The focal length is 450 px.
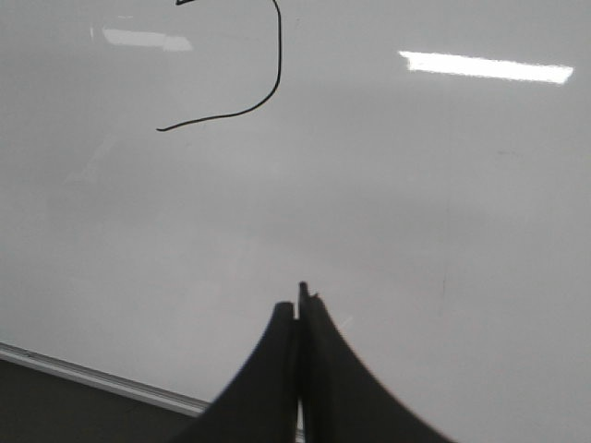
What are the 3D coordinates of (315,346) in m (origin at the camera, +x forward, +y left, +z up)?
(0.088, -0.004, -0.026)

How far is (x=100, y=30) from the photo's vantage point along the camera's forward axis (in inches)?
13.36

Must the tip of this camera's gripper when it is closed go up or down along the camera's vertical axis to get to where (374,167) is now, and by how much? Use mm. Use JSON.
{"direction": "up", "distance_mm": 61}

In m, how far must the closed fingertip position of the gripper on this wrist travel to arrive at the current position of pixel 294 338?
0.025

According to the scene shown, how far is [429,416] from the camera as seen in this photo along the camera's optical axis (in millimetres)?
332

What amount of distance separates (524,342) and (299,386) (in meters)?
0.267

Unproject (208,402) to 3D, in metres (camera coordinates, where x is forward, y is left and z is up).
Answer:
(0.390, 0.072, -0.164)

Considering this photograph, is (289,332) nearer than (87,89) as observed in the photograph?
Yes

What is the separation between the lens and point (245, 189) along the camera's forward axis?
33.5 centimetres

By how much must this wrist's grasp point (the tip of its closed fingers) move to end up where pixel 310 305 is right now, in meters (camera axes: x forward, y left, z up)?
(-0.006, -0.001, 0.009)

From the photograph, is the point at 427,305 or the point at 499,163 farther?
the point at 427,305

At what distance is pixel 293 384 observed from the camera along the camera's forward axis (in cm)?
8.0

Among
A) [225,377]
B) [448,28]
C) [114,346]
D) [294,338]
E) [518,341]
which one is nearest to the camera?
[294,338]

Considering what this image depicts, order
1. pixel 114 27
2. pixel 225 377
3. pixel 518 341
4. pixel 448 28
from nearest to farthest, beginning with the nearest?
pixel 448 28 < pixel 518 341 < pixel 114 27 < pixel 225 377

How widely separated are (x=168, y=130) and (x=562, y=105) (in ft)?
0.861

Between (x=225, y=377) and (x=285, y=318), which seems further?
(x=225, y=377)

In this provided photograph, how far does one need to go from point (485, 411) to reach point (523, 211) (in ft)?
0.467

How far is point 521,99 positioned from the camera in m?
0.275

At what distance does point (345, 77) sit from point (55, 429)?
1.298 feet

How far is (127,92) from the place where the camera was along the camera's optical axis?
0.345 meters

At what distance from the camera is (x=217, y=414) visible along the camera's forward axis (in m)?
0.068

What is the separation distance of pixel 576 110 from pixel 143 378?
39.1 centimetres

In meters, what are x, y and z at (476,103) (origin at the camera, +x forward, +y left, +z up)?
(0.282, -0.113, 0.066)

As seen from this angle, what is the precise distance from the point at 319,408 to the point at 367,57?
0.854ft

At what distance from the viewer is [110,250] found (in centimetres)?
38.2

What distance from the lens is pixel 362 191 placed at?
1.023 feet

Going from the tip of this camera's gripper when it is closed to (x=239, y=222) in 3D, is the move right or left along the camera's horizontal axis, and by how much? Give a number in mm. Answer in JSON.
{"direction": "left", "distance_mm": 43}
